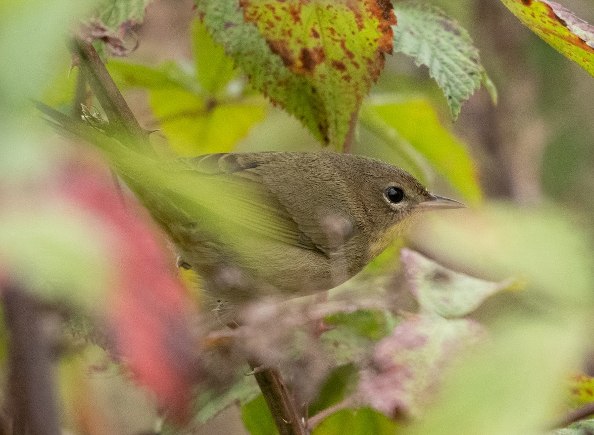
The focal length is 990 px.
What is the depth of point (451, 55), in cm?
22.2
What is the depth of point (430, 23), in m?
0.230
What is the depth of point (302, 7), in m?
0.217
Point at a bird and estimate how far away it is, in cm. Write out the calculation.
Pixel: (267, 214)
Edge pixels: (53, 124), (463, 205)
Span in pixels = √((463 - 53)² + (205 - 124)²) = 418 px
Actual span ≈ 11.4 cm
Distance from the camera = focal length · actual span / span in pixels = 990 · 11.4 / 418 = 27.0 cm
